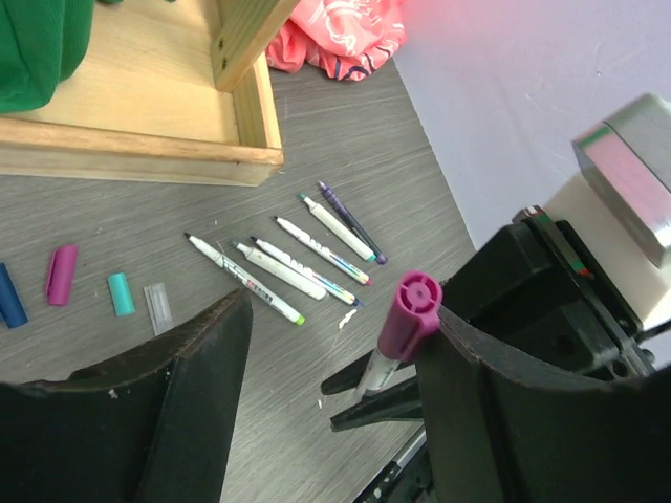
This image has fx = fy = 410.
### Pixel column 399, row 162 and pixel column 87, row 476: which is further from the camera?
pixel column 399, row 162

### I want to know how far the magenta cap at column 409, row 315 is from the camera. I need it in cm. Number only.
10.4

### From where the camera sits, does pixel column 314, row 346 lie nearer than pixel column 82, row 274? Reply YES or NO.
NO

### Would you say pixel column 290, row 118 or pixel column 480, row 84 is farther from the camera?
pixel column 480, row 84

